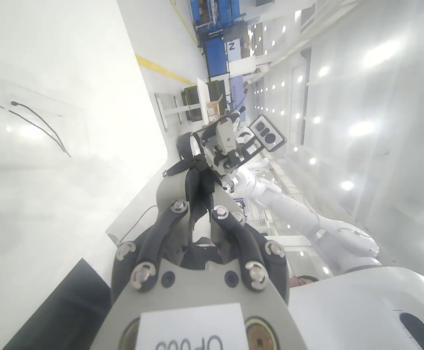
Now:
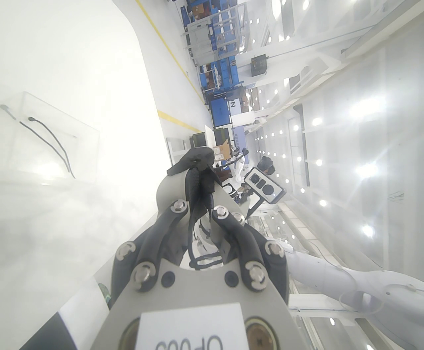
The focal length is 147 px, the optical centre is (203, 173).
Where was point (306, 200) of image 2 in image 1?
[298, 158]
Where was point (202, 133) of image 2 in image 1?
[195, 87]
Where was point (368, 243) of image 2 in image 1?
[344, 195]
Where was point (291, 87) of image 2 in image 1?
[302, 22]
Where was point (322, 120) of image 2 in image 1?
[330, 69]
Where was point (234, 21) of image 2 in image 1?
out of view
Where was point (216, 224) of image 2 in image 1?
on the gripper
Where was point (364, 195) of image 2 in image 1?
[352, 153]
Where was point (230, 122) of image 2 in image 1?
[227, 71]
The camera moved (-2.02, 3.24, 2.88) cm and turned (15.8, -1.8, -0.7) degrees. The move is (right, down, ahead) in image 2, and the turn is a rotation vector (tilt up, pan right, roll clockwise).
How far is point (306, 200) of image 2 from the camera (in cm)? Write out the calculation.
Match in image 1: (298, 158)
Lens distortion: small
Without the rotation = (298, 158) rotated by (-15.8, 1.8, 0.7) degrees = (306, 200)
Shift in x = 306 − 306 = 0 px, too small to triangulate
Estimated depth ≈ 535.0 cm
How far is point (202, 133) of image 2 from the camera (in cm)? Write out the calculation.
Match in image 1: (195, 87)
Lens distortion: small
Without the rotation = (195, 87) rotated by (-15.8, 1.8, 0.7) degrees = (201, 135)
Shift in y = 135 − 133 = 2 px, too small to triangulate
Estimated depth ≈ 315.7 cm
